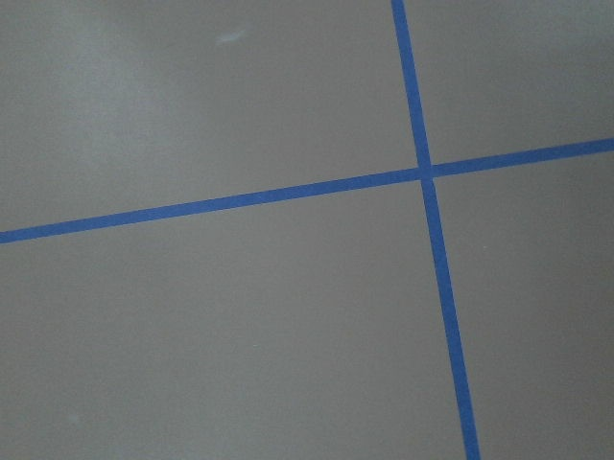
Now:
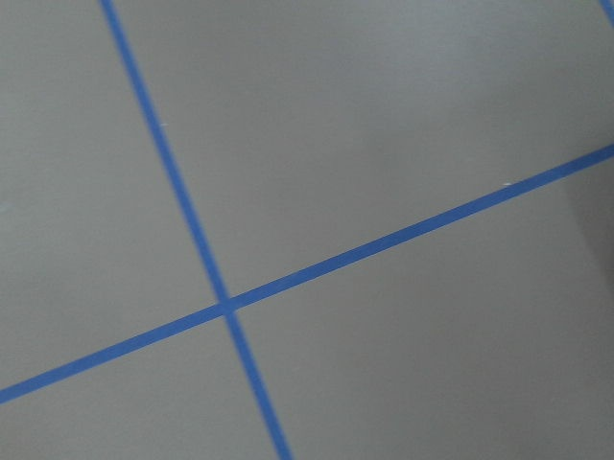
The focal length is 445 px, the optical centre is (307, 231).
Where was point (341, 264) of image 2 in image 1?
[552, 157]
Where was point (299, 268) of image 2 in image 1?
[507, 152]
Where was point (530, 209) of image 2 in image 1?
out of view
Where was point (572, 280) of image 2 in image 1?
out of view
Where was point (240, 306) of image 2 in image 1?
[438, 176]
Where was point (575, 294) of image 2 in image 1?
out of view
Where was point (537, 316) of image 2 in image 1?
out of view
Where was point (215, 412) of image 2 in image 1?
[391, 271]
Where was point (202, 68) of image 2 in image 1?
out of view
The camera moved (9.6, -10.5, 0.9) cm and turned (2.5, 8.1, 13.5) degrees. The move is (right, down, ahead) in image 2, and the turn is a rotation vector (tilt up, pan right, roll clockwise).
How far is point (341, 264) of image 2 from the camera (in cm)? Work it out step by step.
Same point in image 1: (552, 157)
Lens distortion: small
Without the rotation = (552, 157) rotated by (-2.5, -8.1, -13.5) degrees = (455, 136)
Parallax in y = 136 - 264 = -128 px
Pixels from centre = 136 - 231 = -95 px
Depth = (focal length * move down - pixels from centre * move ahead) / parallax = (445 * (-10.5) - (-95) * 0.9) / (-128) = (-4672.5 - (-85.5)) / (-128) = -4587 / (-128) = 35.8 cm
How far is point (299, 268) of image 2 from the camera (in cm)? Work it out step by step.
Same point in image 1: (507, 152)
Lens distortion: small
Without the rotation = (507, 152) rotated by (-2.5, -8.1, -13.5) degrees = (415, 140)
Parallax in y = 140 - 268 = -128 px
Pixels from centre = 140 - 231 = -91 px
Depth = (focal length * move down - pixels from centre * move ahead) / parallax = (445 * (-10.5) - (-91) * 0.9) / (-128) = (-4672.5 - (-81.9)) / (-128) = -4590.6 / (-128) = 35.9 cm
